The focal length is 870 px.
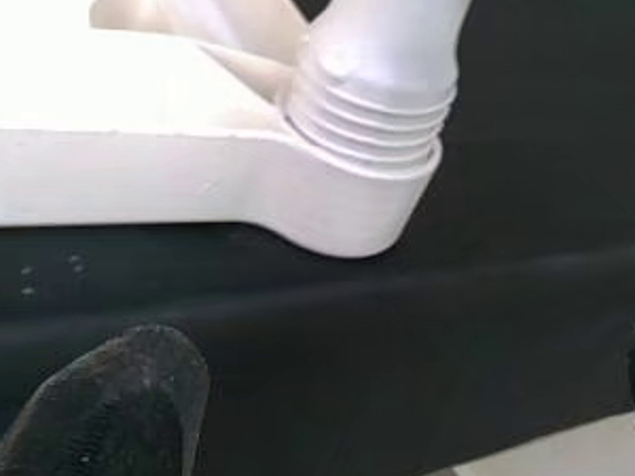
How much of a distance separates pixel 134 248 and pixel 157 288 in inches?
0.74

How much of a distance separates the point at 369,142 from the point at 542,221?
0.349 ft

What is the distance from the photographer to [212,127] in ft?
0.905

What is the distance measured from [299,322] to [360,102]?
0.072 metres

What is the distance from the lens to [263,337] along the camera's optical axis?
0.887 ft

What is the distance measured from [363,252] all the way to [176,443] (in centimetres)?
20.8

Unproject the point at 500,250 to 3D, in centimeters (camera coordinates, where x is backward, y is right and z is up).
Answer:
(-31.7, 6.8, -0.5)

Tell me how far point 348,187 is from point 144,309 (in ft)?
0.243

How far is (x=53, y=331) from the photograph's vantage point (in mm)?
243

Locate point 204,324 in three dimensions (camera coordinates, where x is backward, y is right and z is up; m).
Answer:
(-0.260, -0.033, -0.026)

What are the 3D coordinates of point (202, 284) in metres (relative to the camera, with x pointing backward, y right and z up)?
(-0.268, -0.035, -0.014)

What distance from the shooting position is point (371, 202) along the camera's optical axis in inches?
11.09

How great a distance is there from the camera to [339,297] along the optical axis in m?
0.279

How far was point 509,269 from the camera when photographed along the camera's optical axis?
0.312m

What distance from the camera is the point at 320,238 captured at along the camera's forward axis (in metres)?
0.288

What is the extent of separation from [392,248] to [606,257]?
0.097 meters

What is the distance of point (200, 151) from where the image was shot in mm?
273

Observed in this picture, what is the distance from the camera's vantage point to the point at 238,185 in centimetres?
28.4
